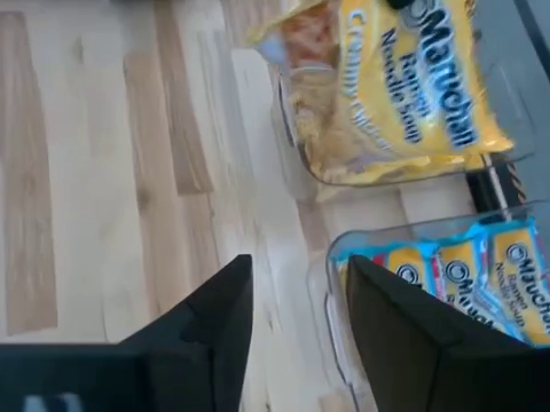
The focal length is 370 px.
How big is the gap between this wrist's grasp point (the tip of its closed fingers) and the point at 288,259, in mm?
308

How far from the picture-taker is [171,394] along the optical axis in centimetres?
4.2

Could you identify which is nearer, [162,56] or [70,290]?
[70,290]

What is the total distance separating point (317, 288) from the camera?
1.352ft

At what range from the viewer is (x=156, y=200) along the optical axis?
404 millimetres

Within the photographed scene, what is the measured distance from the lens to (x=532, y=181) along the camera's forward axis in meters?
1.620

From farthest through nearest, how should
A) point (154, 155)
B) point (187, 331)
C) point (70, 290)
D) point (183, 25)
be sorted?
point (183, 25)
point (154, 155)
point (70, 290)
point (187, 331)

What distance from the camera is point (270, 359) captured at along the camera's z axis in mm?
382

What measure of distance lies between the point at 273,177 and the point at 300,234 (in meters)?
0.073

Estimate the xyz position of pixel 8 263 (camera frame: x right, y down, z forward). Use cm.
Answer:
(-26.6, 5.8, 36.0)

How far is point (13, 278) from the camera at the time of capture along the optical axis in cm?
35.7

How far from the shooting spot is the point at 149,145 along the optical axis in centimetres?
41.9

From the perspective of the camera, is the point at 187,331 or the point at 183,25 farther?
the point at 183,25

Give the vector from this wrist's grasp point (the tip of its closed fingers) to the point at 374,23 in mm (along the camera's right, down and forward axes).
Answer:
(45, -117, 90)

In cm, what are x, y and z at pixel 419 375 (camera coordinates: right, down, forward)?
(2.5, 3.0, 6.5)

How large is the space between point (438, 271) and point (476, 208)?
0.199 metres

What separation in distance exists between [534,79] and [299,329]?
1.974m

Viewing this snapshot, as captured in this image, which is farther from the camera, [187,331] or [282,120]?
[282,120]

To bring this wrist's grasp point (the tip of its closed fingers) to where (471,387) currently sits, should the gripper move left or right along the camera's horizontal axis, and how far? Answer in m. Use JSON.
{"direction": "right", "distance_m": 0.019}

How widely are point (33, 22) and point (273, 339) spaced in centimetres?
46.2

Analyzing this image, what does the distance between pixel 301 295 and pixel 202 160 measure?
0.190 m

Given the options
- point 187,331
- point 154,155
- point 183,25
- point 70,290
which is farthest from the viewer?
point 183,25

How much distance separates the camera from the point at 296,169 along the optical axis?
44.5 centimetres

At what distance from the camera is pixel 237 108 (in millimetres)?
453

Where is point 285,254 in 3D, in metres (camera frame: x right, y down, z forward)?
(0.012, 0.055, 0.416)

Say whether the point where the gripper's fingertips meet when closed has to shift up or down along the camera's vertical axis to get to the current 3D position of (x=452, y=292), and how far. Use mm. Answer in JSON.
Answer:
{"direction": "down", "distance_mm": 62}

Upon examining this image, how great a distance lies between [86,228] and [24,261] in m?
0.066
